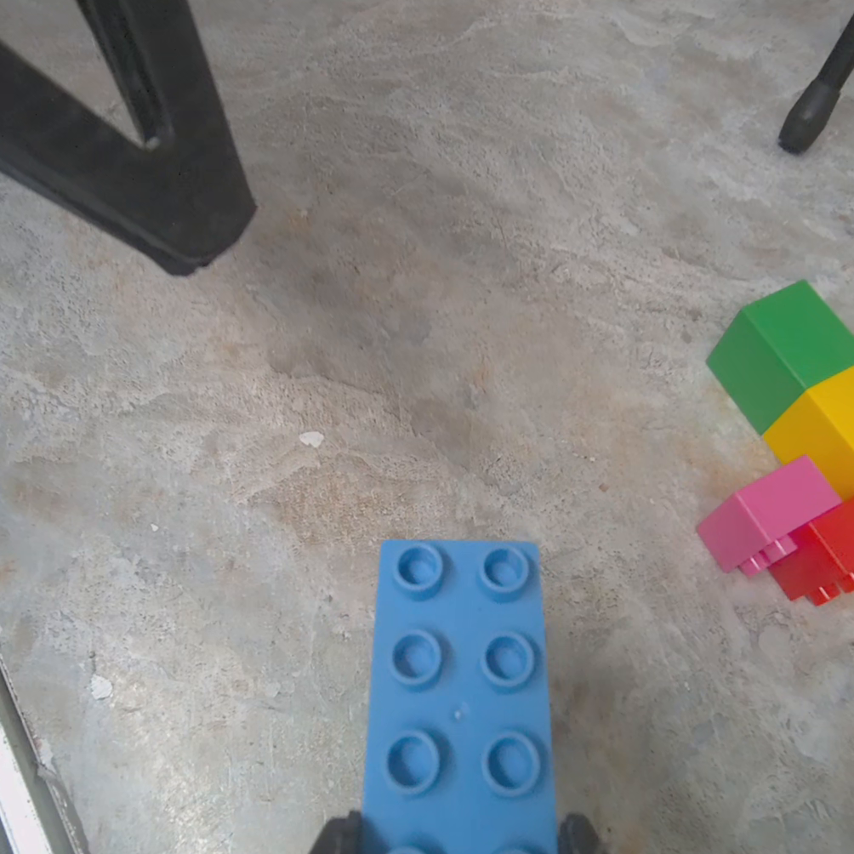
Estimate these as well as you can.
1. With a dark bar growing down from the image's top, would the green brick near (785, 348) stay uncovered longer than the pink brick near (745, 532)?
No
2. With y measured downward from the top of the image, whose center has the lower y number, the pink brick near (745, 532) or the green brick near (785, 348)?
The green brick
